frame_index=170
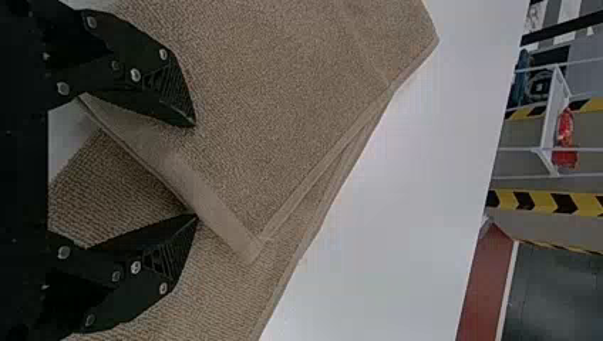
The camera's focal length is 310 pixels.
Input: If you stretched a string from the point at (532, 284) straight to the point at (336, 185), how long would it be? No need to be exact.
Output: 340 cm
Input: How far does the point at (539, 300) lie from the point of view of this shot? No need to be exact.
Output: 288 cm
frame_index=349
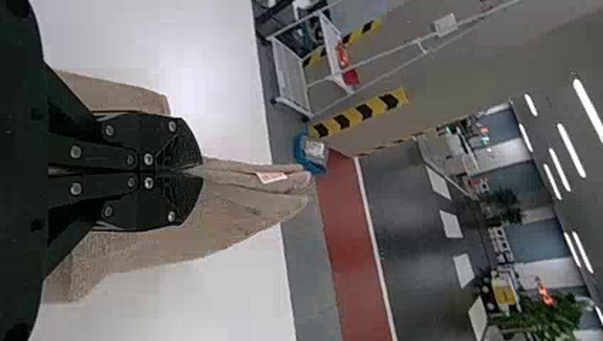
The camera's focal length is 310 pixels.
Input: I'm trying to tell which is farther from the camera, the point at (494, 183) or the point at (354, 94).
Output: The point at (494, 183)
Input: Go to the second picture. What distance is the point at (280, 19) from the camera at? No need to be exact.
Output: 262 cm
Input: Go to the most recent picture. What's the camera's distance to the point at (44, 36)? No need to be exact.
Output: 32 cm
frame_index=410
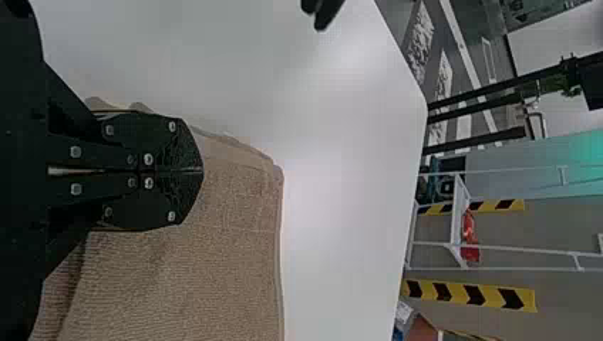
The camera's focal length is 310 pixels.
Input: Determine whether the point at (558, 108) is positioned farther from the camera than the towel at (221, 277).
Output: Yes
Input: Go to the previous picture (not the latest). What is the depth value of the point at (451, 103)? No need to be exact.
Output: 228 cm
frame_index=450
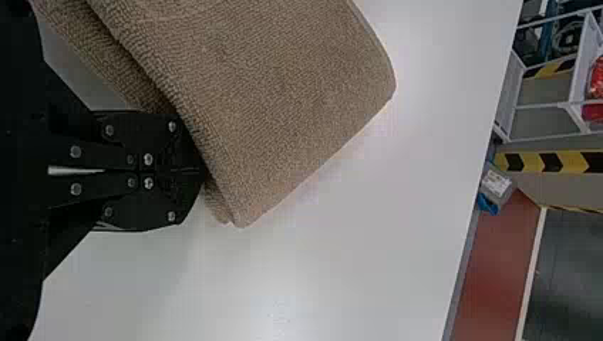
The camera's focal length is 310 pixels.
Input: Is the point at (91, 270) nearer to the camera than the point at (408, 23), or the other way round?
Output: The point at (91, 270)
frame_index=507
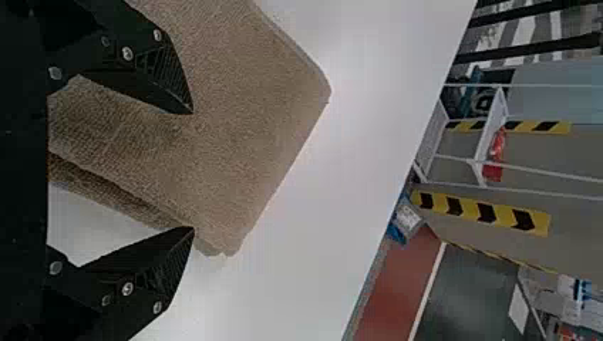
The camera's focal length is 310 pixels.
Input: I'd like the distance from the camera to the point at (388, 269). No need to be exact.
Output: 215 cm
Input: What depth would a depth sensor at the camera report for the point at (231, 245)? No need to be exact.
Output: 22 cm
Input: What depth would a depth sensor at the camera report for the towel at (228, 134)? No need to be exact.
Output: 22 cm
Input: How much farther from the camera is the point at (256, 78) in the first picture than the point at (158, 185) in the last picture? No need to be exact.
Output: 3 cm
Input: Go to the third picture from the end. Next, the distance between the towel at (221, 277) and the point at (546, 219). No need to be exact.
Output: 228 cm
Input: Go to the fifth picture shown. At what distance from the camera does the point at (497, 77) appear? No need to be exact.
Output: 231 cm
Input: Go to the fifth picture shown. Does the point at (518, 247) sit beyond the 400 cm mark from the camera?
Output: No
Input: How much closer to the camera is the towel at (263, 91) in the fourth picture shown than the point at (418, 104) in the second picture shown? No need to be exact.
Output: 201 cm
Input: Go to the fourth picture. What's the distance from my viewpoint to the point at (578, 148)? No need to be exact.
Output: 166 cm
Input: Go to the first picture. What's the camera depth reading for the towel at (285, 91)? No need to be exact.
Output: 23 cm
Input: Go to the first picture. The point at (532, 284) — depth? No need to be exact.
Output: 279 cm
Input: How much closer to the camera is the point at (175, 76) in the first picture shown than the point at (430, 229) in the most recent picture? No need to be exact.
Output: 238 cm
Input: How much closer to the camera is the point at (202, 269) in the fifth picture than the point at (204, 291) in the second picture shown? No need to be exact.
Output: 12 cm
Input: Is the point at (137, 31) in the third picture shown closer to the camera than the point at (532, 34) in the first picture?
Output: Yes
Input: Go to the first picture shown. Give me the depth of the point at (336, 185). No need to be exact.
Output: 27 cm
